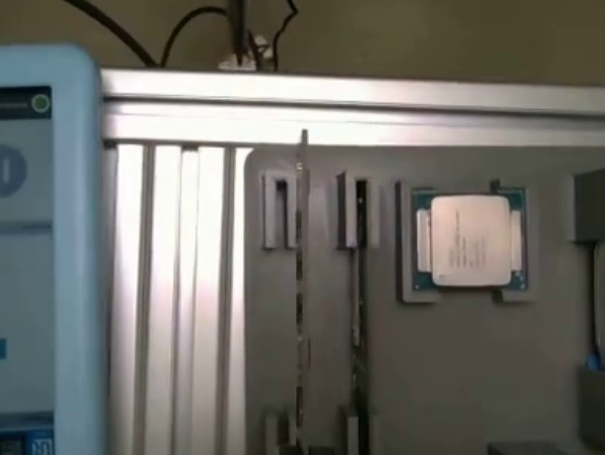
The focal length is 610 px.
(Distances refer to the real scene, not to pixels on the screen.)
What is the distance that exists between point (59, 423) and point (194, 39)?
3.108ft

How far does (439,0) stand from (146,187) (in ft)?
3.480

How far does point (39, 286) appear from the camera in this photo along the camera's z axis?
25.5 centimetres

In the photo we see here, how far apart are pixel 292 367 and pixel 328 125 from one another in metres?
0.120

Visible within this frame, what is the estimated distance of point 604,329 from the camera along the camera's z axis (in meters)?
0.294

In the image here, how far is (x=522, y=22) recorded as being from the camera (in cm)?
122.1

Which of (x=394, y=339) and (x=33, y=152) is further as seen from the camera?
(x=394, y=339)

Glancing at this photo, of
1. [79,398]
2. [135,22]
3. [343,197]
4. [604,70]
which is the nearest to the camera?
[79,398]

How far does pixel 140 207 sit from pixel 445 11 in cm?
106.2

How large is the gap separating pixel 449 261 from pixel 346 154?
0.070 metres

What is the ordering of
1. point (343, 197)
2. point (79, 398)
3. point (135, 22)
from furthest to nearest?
point (135, 22)
point (343, 197)
point (79, 398)

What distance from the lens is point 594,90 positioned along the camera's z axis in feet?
1.058

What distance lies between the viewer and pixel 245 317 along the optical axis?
29.2 cm

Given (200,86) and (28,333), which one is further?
(200,86)

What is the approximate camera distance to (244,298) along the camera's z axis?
296 mm

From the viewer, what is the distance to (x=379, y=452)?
0.893ft

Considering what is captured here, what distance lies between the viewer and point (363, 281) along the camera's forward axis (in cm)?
28.8

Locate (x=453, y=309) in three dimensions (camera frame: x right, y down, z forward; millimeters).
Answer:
(73, 40, 302)

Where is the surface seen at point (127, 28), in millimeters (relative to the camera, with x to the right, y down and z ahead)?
(-328, -373, 1126)

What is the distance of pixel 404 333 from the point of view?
298 millimetres

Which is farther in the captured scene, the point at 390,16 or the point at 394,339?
the point at 390,16

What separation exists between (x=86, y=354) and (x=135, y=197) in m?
0.082

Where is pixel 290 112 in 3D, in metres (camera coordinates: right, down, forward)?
(-0.006, -0.058, 0.309)
